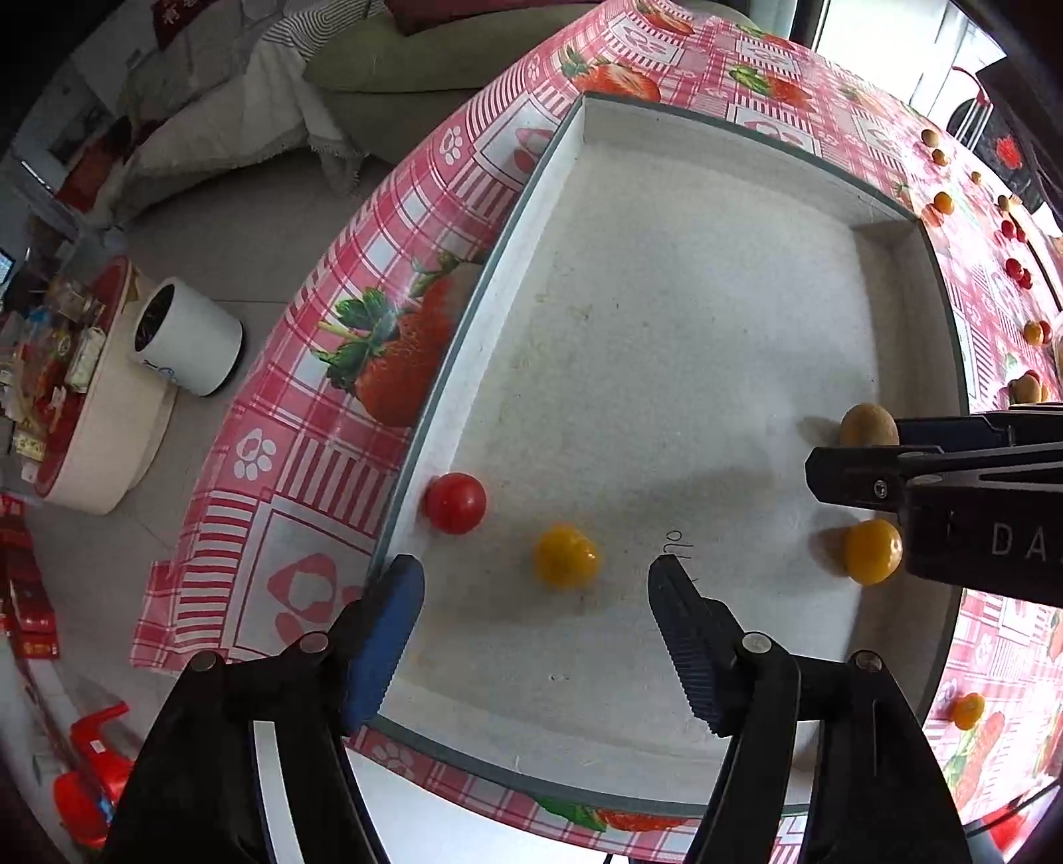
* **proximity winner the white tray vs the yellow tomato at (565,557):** the yellow tomato
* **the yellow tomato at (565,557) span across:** 0.8 inches
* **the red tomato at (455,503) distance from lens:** 5.0 inches
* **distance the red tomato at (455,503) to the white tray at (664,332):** 4.0 inches
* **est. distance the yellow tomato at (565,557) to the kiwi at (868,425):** 4.8 inches
